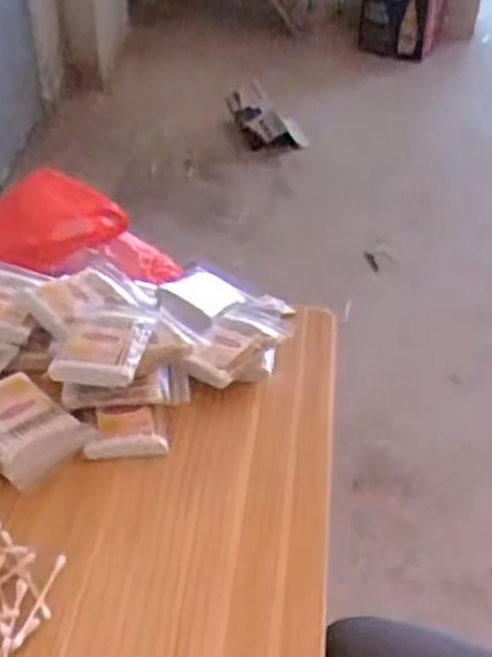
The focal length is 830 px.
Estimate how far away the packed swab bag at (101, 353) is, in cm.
66.1
